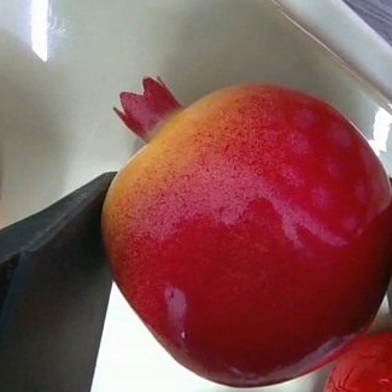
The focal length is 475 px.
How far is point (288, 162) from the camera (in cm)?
9.8
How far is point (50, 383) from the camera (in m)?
0.07
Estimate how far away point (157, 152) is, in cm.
10.5
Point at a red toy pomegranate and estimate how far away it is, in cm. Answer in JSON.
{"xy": [253, 227], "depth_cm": 9.5}
